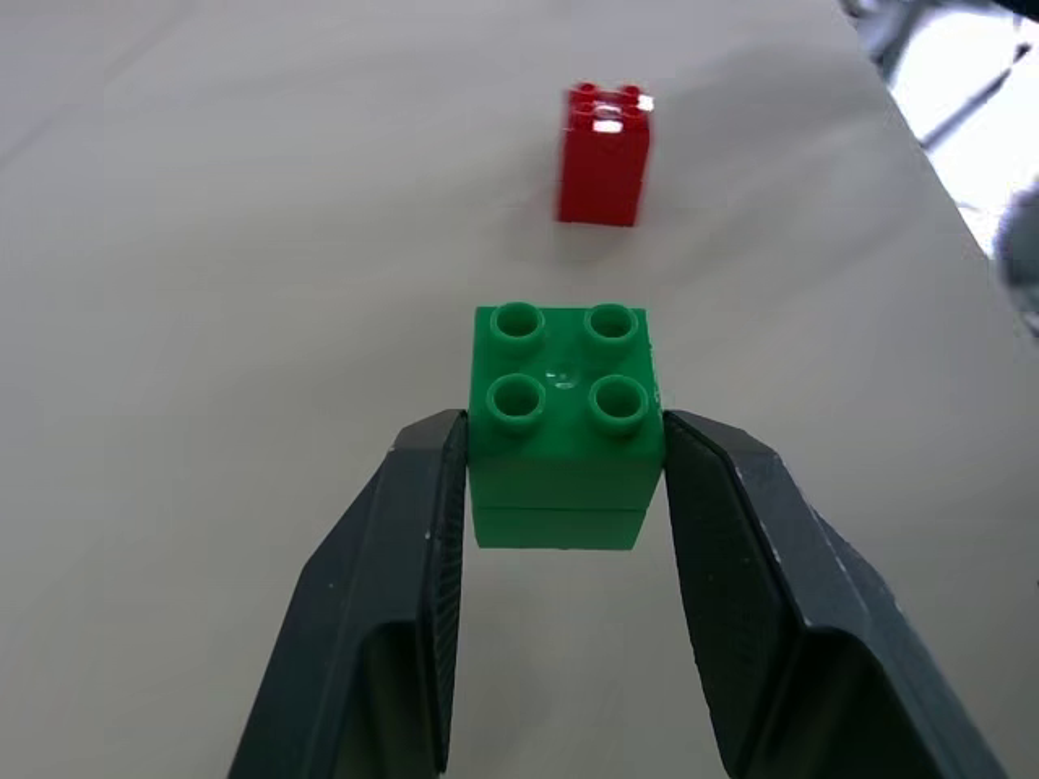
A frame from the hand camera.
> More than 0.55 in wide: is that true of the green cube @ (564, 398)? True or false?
true
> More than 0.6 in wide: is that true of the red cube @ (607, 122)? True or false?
true
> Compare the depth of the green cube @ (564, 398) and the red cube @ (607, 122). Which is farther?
the red cube
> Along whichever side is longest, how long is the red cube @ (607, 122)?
~1.8 in
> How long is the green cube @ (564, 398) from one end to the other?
~1.6 in
